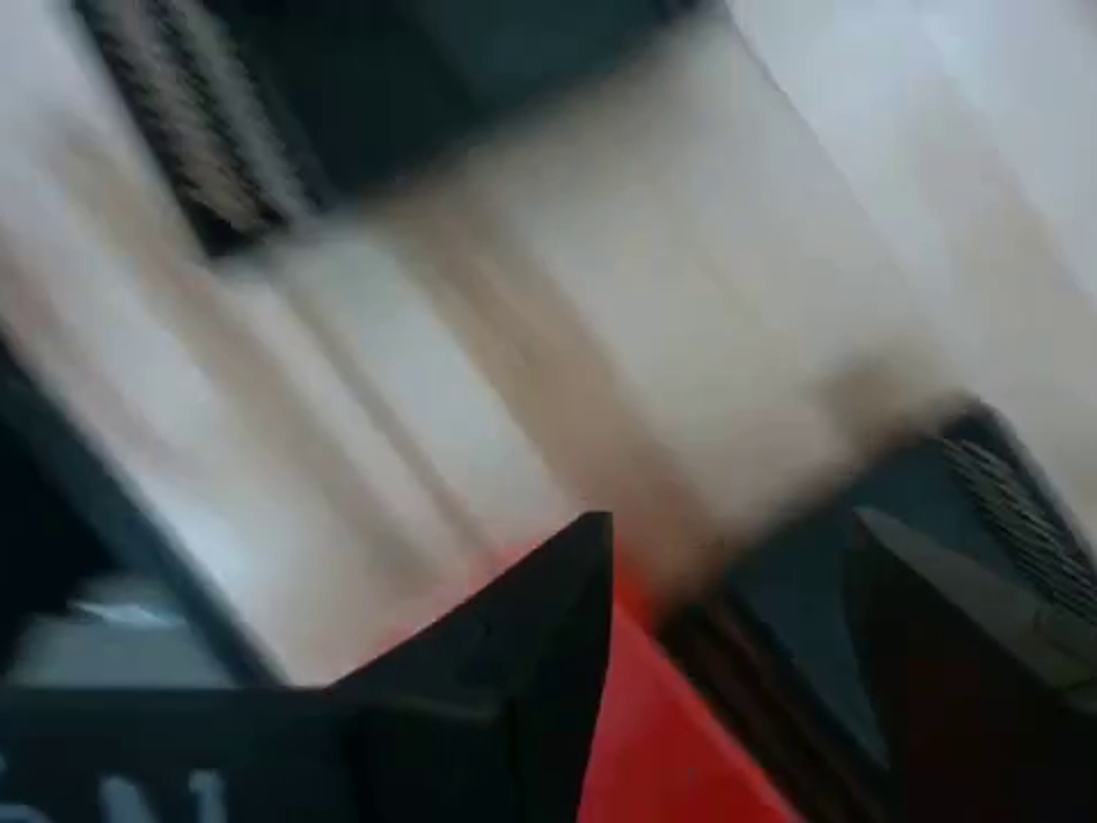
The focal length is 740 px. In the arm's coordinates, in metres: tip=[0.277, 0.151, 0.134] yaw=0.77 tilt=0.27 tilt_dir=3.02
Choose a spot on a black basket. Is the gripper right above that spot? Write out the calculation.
Black basket: pixel (1006, 538)
Going straight down, the gripper lands at: (761, 403)
Error right in the picture ≈ 0.084 m
Error up in the picture ≈ -0.044 m
Picture right, in the arm's axes = (cos(yaw), sin(yaw)) = (cos(0.77), sin(0.77)) = (0.718, 0.696)
Picture up, in the arm's axes = (-sin(yaw), cos(yaw)) = (-0.696, 0.718)
Move = error right × picture right + error up × picture up = 0.084 × (0.718, 0.696) + (-0.044) × (-0.696, 0.718) = (0.091, 0.027) m
Target = tip + move = (0.277, 0.151) + (0.091, 0.027) = (0.368, 0.178) m
Distance to move = √(0.091² + 0.027²) = 0.095 m
Lined up (within 0.02 m)? 0.095 ≥ 0.02, so no
